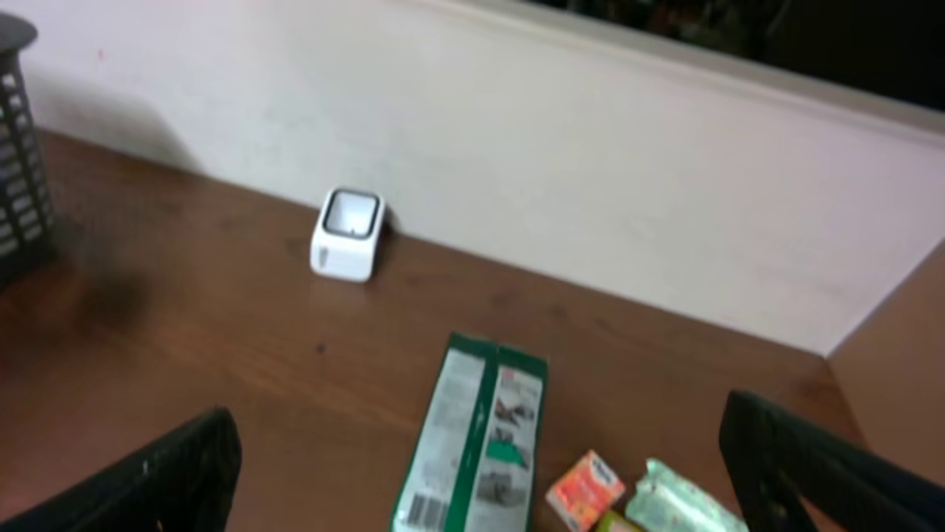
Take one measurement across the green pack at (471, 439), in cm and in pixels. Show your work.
True span ~ 13.1 cm
Opposite edges: (421, 432), (535, 449)
Span in pixels = sqrt((535 - 421)**2 + (449 - 432)**2) = 115 px
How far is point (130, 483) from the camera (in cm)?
6.7
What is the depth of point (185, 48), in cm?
69.9
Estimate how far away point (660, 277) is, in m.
0.77
